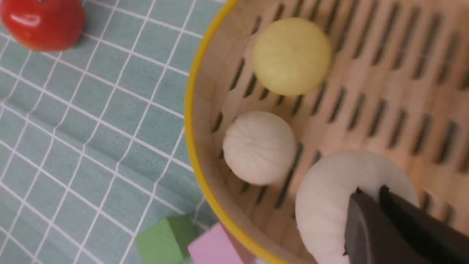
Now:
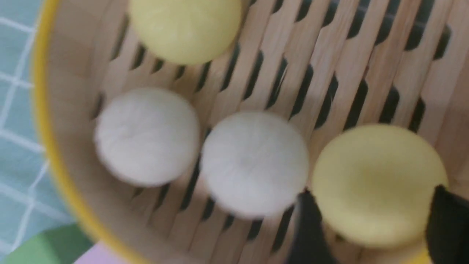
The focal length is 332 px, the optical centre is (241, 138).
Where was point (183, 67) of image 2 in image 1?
[282, 97]
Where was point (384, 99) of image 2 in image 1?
[444, 127]
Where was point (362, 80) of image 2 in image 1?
[427, 112]
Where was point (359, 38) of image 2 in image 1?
[425, 80]
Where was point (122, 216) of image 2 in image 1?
[235, 204]
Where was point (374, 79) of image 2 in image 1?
[438, 112]
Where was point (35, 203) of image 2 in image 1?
[157, 195]
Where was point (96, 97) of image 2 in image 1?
[216, 117]
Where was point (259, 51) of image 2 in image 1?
[341, 87]
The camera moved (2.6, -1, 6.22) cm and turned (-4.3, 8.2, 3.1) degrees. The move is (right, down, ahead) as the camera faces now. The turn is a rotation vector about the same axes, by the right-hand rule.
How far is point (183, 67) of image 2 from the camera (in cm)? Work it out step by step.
In image 1: (282, 97)
Lens distortion: small
Without the rotation = (282, 97) rotated by (4.3, -8.2, -3.1) degrees = (232, 71)
Disparity in x = 232 - 183 = 49 px
Pixels from centre = 232 - 241 = -9 px
Depth = (focal length * move right - pixels from centre * move ahead) / disparity = (332 * 2.6 - (-9) * 6.22) / 49 = (863.2 - (-55.98)) / 49 = 919.18 / 49 = 18.8 cm
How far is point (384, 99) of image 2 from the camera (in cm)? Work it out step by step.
In image 1: (444, 127)
Lens distortion: small
Without the rotation = (444, 127) rotated by (4.3, -8.2, -3.1) degrees = (383, 95)
Disparity in y = 95 - 99 = -4 px, too small to triangulate
Estimated depth ≈ 16.6 cm
